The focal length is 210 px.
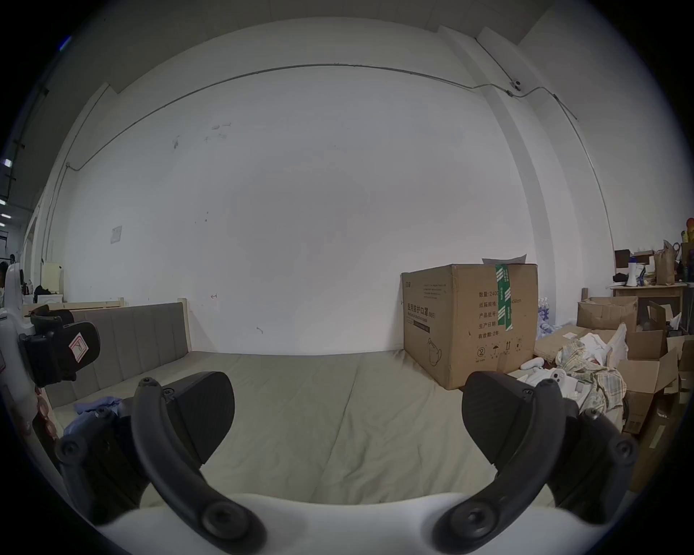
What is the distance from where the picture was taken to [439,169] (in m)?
1.37

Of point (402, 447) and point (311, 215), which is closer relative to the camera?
point (402, 447)

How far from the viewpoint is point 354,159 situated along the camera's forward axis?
1318 millimetres

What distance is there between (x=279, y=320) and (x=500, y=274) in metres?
1.22

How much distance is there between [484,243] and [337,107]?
163.7 centimetres

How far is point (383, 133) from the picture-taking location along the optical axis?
4.419 ft

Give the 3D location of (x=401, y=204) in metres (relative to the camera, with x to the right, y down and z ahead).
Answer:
(0.373, -0.504, 1.326)

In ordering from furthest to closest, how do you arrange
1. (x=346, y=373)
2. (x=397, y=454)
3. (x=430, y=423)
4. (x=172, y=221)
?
(x=172, y=221) → (x=346, y=373) → (x=430, y=423) → (x=397, y=454)

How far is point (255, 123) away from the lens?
127.9 cm

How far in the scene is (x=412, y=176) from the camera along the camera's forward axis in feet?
4.41

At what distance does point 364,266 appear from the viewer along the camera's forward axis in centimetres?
128.9

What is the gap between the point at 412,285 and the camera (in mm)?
1104

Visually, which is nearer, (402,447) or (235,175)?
(402,447)

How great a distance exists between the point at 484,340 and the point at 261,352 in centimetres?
125.3

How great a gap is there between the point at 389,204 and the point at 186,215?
1.51m

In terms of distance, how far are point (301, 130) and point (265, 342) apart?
1570mm

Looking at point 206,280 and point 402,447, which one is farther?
point 206,280

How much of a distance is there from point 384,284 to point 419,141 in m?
1.21

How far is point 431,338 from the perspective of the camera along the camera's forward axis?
859 millimetres

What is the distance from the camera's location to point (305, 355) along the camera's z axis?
1232 millimetres

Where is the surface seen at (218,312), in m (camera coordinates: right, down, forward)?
(-0.866, 0.231, 1.200)

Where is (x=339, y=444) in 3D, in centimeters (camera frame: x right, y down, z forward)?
(-1.9, 44.0, 42.3)

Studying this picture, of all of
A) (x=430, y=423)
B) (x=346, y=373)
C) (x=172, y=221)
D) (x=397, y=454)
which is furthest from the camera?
(x=172, y=221)
